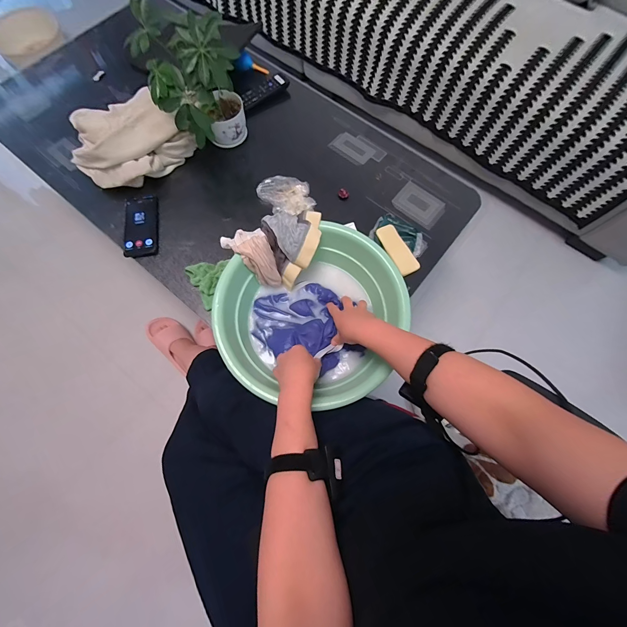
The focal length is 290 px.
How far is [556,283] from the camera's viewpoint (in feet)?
4.611

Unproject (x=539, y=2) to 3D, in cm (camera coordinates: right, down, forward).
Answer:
(70.4, -97.0, 91.0)

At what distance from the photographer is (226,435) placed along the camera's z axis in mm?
532

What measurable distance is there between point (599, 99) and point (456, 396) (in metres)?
1.119

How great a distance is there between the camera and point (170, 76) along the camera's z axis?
549 mm

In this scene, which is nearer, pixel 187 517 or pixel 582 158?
pixel 187 517

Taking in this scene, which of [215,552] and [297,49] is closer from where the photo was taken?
[215,552]

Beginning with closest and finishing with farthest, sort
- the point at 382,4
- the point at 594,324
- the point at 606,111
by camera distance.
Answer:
the point at 606,111, the point at 382,4, the point at 594,324

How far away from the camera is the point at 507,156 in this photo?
105.9 cm

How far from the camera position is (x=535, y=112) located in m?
0.925

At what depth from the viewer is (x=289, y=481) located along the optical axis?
0.335 meters

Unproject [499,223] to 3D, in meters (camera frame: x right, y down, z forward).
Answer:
(0.855, -0.412, 1.338)

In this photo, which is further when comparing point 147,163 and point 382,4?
point 382,4

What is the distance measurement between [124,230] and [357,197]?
0.574m

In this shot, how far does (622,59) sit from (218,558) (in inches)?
63.23

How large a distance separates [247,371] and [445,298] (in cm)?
130.2

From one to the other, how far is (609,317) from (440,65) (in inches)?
54.11

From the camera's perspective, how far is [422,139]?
120.8 cm

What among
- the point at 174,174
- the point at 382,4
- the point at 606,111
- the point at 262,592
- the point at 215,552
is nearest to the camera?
the point at 262,592

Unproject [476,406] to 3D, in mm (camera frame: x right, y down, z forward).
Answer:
(182, 104, 327)

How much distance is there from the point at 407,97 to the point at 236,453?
131.6cm

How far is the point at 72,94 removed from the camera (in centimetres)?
82.4

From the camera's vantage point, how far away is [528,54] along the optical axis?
886mm
